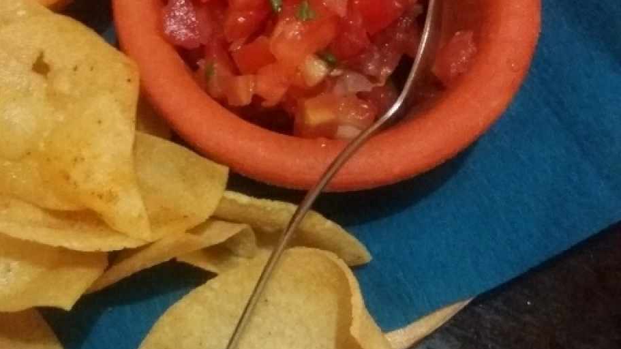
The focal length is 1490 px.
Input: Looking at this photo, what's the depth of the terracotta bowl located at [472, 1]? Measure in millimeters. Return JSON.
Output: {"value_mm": 388}
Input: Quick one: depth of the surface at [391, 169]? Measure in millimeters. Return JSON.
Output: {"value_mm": 361}
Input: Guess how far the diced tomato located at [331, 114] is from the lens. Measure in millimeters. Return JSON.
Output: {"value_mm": 367}
